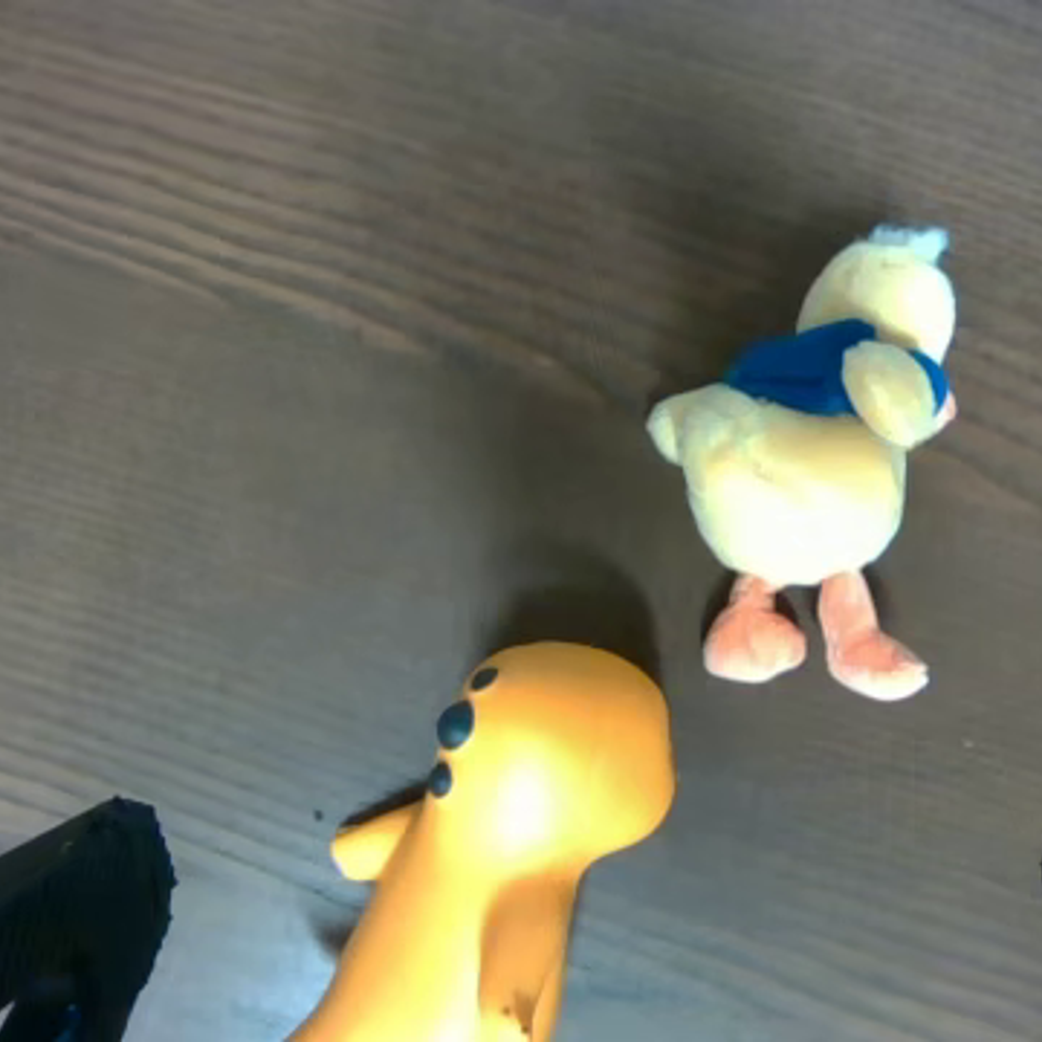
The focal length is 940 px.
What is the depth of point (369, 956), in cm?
23.8
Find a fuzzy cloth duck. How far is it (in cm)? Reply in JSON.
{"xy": [785, 438], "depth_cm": 26.3}
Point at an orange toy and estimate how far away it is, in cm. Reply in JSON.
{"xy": [548, 794], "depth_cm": 24.3}
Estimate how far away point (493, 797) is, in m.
0.243
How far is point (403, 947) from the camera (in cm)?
23.4
